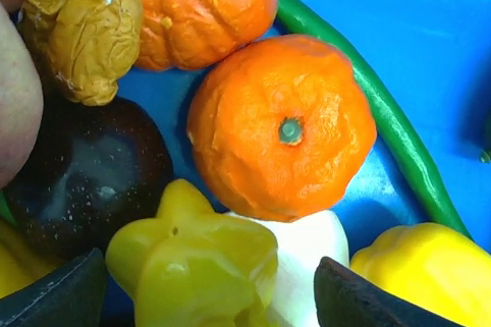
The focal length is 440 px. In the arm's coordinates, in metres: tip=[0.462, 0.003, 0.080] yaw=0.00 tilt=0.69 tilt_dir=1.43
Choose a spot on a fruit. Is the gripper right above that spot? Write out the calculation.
Fruit: pixel (282, 133)
Spot straight below the gripper: (207, 267)
Error right in the image: about 0.026 m
Error up in the image: about 0.044 m
Image right, in the arm's axes = (cos(yaw), sin(yaw)) = (cos(0.00), sin(0.00)) = (1.000, 0.000)
Image up, in the arm's axes = (-sin(yaw), cos(yaw)) = (0.000, 1.000)
Move = error right * image right + error up * image up = 0.026 * (1.000, 0.000) + 0.044 * (0.000, 1.000) = (0.026, 0.044) m
Target = tip + move = (0.462, 0.003) + (0.026, 0.044) = (0.488, 0.047) m
Length of the move = sqrt(0.026^2 + 0.044^2) = 0.051 m
Lined up (within 0.02 m)? 0.051 >= 0.02, so no
